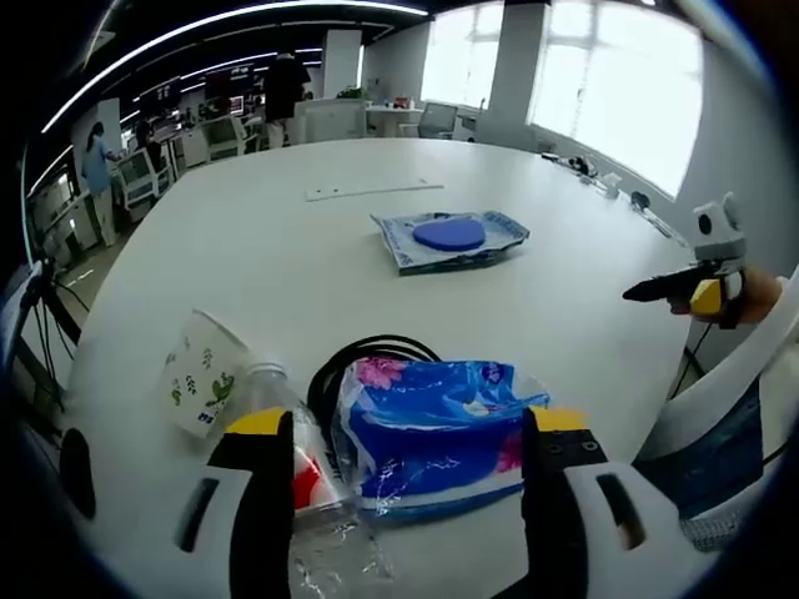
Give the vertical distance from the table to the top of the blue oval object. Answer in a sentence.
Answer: It reaches 1.8 cm.
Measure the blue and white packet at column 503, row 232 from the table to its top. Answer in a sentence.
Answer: Its top is 2.6 cm up.
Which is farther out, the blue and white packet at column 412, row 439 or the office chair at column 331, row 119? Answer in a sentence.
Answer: The office chair lies farther out.
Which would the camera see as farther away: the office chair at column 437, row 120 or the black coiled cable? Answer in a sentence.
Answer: The office chair is further.
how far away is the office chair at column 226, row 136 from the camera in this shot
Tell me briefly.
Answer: Depth: 173.3 cm.
